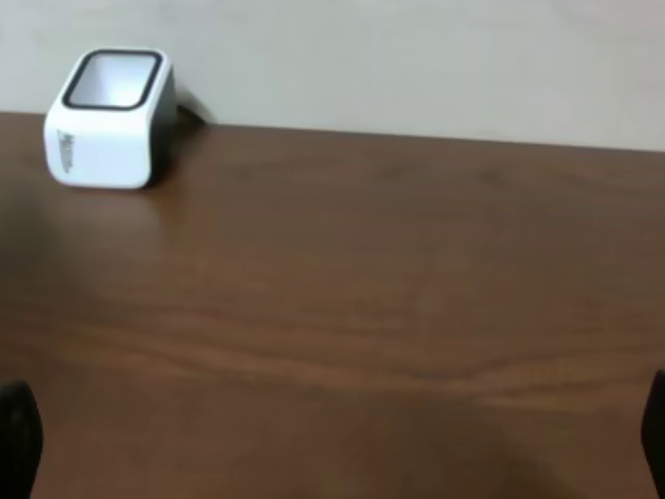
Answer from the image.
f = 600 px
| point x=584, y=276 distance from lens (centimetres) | 41.1 |
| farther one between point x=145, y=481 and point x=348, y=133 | point x=348, y=133 |
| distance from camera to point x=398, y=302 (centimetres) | 38.3 |
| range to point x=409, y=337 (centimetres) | 35.7 |
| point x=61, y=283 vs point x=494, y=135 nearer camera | point x=61, y=283 |
